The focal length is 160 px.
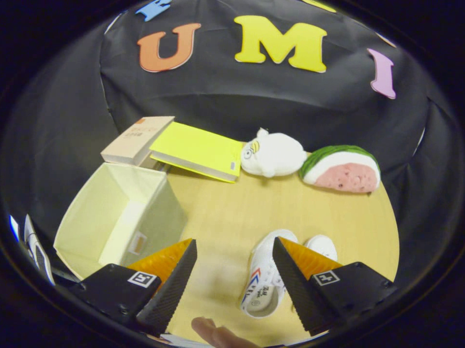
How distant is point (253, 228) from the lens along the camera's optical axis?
1.101 ft

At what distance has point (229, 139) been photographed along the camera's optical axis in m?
0.529

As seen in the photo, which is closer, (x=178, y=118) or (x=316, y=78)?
(x=316, y=78)

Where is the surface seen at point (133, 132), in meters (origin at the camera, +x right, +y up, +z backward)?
(-0.363, 0.178, -0.466)

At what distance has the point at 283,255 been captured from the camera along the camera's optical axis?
0.106m

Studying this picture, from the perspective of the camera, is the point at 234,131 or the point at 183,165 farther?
the point at 234,131

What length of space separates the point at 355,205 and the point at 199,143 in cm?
54.3

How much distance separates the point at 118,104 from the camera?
58.5 cm

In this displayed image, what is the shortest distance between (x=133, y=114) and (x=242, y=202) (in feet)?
2.443

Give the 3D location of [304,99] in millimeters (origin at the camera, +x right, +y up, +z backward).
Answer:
(278, 341, -494)

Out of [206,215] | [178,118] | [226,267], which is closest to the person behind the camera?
[226,267]

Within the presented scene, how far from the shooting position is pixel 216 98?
0.566 m

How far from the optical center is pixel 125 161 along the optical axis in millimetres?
360

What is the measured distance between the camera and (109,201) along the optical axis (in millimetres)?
302

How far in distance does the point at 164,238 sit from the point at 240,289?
19.1 cm

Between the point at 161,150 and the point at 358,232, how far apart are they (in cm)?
62.0

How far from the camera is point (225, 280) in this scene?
0.239 meters
